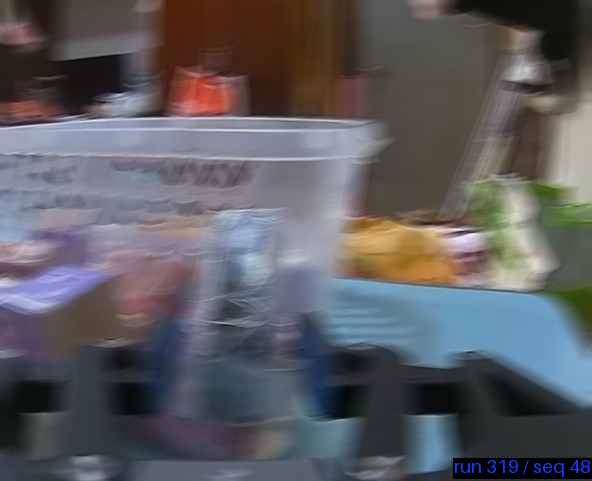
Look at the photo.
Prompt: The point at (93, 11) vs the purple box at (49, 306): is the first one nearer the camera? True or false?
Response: false

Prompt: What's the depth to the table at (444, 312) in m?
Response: 0.34 meters, roughly.

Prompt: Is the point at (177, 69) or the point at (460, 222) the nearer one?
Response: That's the point at (460, 222).

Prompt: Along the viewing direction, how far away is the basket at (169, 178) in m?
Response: 0.25 meters from the camera.

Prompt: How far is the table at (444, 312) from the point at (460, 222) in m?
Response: Around 1.58 meters.

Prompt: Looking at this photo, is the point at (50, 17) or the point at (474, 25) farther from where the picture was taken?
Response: It's the point at (50, 17).

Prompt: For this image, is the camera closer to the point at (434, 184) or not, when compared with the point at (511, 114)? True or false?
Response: false

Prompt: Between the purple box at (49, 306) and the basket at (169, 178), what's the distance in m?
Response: Roughly 0.11 meters.

